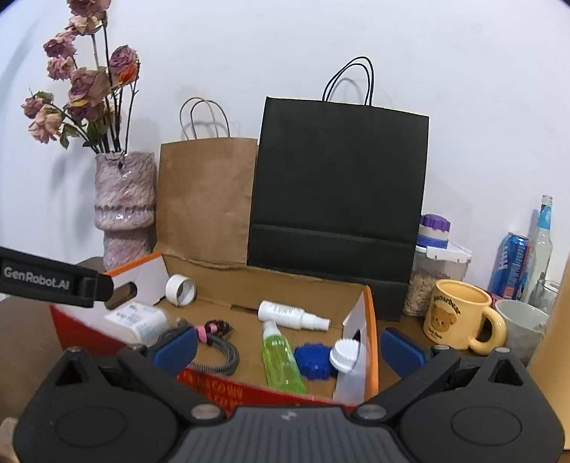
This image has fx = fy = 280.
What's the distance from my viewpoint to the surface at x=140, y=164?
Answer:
About 18.5in
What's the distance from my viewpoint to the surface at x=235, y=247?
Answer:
About 18.8in
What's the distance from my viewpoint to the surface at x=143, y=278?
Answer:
About 15.0in
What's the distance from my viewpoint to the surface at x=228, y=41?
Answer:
About 19.3in
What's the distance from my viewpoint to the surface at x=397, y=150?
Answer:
About 14.9in
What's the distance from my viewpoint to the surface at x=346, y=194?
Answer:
About 15.9in
